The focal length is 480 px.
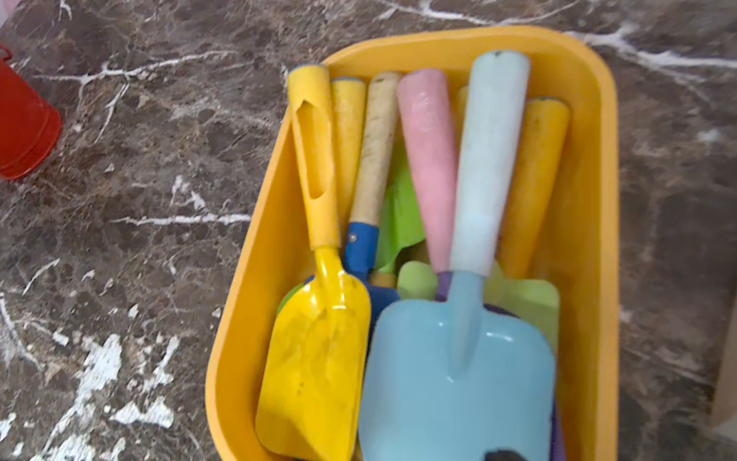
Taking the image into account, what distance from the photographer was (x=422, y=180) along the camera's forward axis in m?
0.265

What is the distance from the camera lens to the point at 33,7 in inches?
22.49

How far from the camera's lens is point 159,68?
0.446m

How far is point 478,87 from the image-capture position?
253 millimetres

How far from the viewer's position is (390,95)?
0.961 ft

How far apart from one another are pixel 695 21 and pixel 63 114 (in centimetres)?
52.3

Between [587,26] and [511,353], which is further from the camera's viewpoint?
[587,26]

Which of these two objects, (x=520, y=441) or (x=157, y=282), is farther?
(x=157, y=282)

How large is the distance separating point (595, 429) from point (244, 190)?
25.1 centimetres

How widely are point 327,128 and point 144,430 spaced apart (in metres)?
0.214

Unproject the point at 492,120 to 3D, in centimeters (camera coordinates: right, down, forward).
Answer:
(5.4, -4.8, 24.7)

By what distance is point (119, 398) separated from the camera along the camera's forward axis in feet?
0.992

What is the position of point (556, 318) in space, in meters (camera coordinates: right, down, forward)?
(0.081, 0.037, 0.255)

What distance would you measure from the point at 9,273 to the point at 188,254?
0.618 ft

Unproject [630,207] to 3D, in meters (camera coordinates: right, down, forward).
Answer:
(0.133, -0.012, 0.305)

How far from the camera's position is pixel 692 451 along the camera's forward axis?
0.253 m

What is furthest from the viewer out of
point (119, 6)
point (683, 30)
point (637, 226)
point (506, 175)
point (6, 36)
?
point (6, 36)

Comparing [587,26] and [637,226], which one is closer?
[637,226]

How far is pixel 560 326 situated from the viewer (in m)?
0.272

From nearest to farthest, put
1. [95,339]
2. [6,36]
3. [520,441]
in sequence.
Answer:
[520,441] < [95,339] < [6,36]

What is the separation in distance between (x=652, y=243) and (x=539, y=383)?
11.7 centimetres

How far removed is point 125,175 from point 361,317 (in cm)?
26.7

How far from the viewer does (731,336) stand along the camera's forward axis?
265 millimetres
